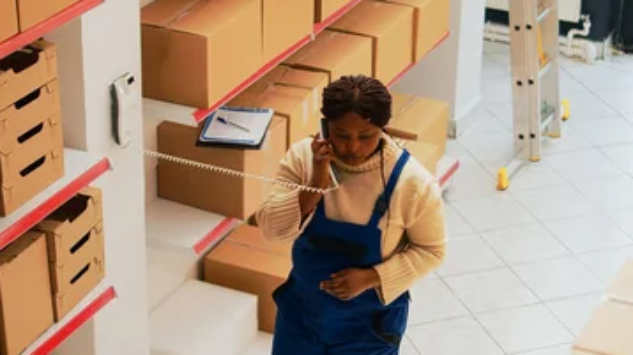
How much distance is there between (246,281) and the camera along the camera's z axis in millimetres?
5825

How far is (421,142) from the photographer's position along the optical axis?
22.6ft

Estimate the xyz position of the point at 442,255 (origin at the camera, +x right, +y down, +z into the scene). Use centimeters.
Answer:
(38, 24, 447)

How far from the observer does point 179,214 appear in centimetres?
548

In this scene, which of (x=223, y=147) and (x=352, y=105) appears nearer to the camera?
(x=352, y=105)

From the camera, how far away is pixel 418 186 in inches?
172

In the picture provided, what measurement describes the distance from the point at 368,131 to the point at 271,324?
1.83 meters

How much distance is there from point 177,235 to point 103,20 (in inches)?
43.6

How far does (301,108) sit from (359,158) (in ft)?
4.55

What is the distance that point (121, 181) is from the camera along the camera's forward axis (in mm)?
4767

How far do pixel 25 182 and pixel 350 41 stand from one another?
2274mm

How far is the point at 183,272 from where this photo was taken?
5867mm

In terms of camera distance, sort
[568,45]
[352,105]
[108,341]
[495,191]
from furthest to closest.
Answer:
[568,45] > [495,191] > [108,341] > [352,105]

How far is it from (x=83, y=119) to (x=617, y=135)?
13.6 feet

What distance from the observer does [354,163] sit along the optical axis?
4343 millimetres

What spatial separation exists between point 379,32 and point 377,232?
2.02m

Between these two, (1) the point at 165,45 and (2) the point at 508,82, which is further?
(2) the point at 508,82

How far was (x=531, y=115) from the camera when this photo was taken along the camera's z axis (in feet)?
24.6

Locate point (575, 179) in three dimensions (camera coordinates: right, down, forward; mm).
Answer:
(1323, 9, 7499)

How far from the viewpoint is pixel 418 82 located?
7.80 m

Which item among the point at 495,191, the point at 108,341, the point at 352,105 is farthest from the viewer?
the point at 495,191

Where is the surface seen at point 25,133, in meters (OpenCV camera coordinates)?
(-0.85, -0.13, 4.24)
